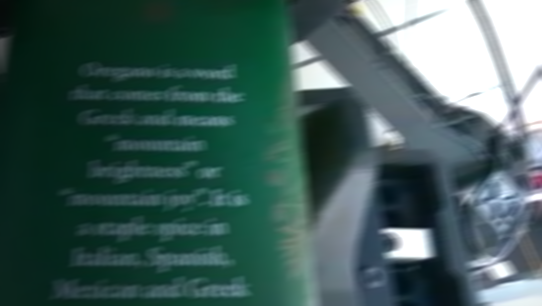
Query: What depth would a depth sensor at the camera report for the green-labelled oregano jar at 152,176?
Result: 57 mm
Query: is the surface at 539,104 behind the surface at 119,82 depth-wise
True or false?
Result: true
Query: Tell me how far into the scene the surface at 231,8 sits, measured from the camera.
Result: 66 mm
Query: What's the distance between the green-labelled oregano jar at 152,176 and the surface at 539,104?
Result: 5061 mm
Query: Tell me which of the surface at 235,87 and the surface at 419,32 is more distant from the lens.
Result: the surface at 419,32
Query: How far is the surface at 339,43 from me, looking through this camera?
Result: 389 mm
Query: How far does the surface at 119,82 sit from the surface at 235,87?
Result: 16 mm
